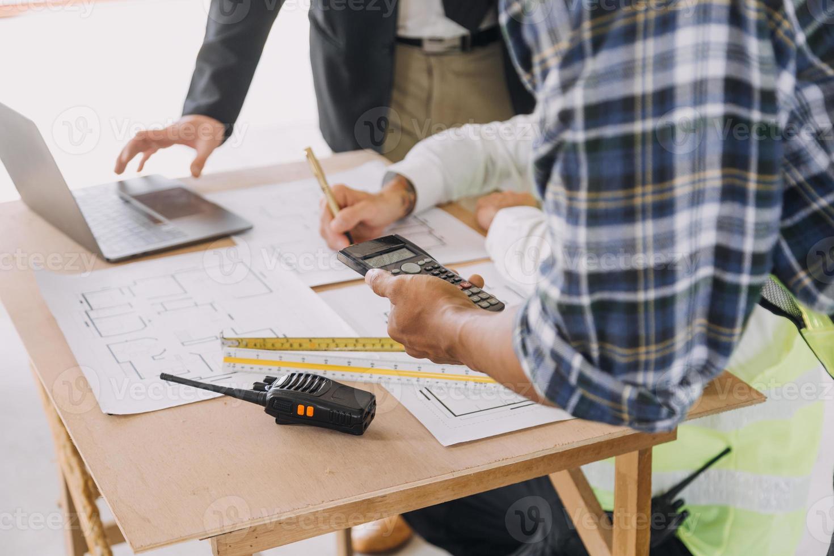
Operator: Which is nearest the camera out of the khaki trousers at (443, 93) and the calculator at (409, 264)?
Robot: The calculator
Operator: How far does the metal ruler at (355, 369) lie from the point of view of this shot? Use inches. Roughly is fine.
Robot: About 46 inches
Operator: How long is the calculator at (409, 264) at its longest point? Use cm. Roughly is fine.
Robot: About 17 centimeters
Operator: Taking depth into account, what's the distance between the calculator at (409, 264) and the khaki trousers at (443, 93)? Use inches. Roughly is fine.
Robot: About 33 inches
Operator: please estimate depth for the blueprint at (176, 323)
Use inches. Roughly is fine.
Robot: About 50 inches
